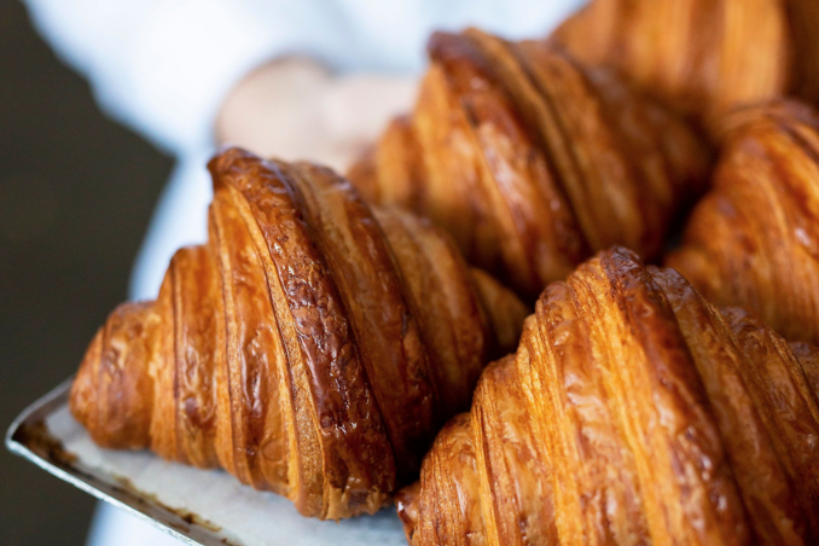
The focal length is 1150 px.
lens-to-croissant at pixel (298, 341) distance (centimetres) ... 32
farther object (the spot at pixel (250, 370) | the spot at pixel (472, 244)) ... spot at pixel (472, 244)
depth to the spot at pixel (512, 67) (centimetres) ... 38
measured depth of the spot at pixel (622, 462) (centimetres) ... 29
